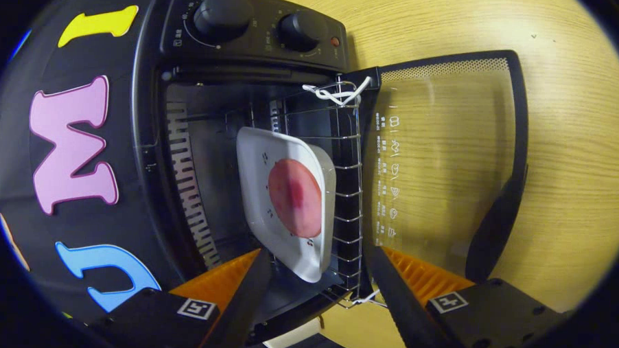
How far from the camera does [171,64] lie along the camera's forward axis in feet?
0.285

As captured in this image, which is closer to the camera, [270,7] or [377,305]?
[270,7]

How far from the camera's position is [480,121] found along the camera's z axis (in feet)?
0.426

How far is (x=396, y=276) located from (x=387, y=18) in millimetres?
245

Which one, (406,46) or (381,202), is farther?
(381,202)

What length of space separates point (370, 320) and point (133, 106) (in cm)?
40.5

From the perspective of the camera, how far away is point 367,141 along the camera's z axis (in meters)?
0.213

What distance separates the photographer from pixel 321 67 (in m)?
0.148

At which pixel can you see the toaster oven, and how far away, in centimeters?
(232,132), 32.4 centimeters

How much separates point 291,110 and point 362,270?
0.214 meters

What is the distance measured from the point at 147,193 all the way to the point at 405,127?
0.651 feet

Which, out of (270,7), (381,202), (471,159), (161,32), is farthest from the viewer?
(381,202)

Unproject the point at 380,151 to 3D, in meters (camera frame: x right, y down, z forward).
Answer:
(0.067, -0.024, 0.205)

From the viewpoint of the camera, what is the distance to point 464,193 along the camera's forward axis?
6.04 inches

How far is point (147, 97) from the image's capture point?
0.085 meters

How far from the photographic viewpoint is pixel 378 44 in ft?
0.585

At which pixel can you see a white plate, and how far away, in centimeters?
[287, 200], 20.8 centimeters

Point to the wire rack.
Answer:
(348, 180)

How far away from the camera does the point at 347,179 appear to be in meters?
0.194

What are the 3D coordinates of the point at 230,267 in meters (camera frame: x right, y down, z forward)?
(-0.049, 0.067, 0.123)
